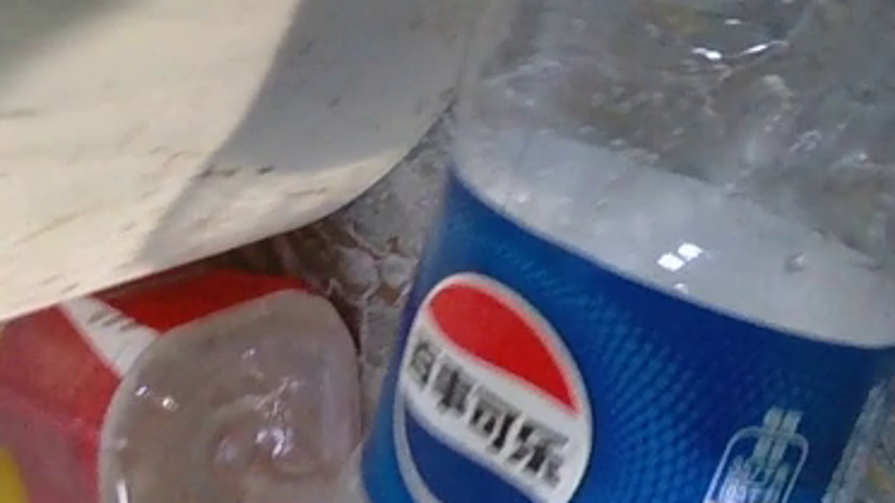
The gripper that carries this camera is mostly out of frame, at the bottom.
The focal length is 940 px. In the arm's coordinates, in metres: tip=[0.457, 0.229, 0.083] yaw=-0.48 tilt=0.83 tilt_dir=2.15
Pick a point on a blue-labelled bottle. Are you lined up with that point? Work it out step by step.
Blue-labelled bottle: at (674, 400)
Where the gripper would land, going straight down: (480, 487)
Offset right in the picture ≈ 0.018 m
Offset up in the picture ≈ 0.011 m
Picture right, in the arm's axes = (cos(yaw), sin(yaw)) = (cos(-0.48), sin(-0.48)) = (0.887, -0.462)
Picture up, in the arm's axes = (-sin(yaw), cos(yaw)) = (0.462, 0.887)
Move = offset right × picture right + offset up × picture up = 0.018 × (0.887, -0.462) + 0.011 × (0.462, 0.887) = (0.021, 0.001) m
Target = tip + move = (0.457, 0.229) + (0.021, 0.001) = (0.478, 0.230) m
Distance to move = √(0.021² + 0.001²) = 0.021 m
Lined up (within 0.02 m)? 0.021 ≥ 0.02, so no
